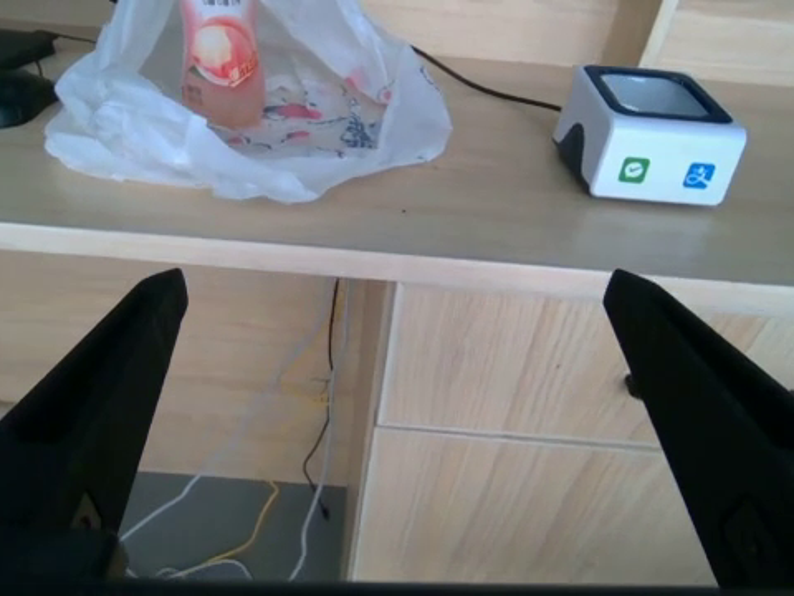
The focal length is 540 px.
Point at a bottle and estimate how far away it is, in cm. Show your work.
Location: (222, 60)
Opposite edges: (184, 65), (260, 62)
Span in the image = √((260 − 184)² + (65 − 62)²) = 76 px
Physical span ≈ 6.0 cm
Distance = focal length × physical span ÷ span in the image = 540 × 6.0 ÷ 76 = 42.6 cm
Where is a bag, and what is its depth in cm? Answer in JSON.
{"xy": [354, 123], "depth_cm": 42.8}
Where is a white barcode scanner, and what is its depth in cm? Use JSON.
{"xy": [649, 139], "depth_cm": 36.1}
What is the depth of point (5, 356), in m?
1.039
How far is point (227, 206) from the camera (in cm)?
34.4
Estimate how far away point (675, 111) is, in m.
0.378
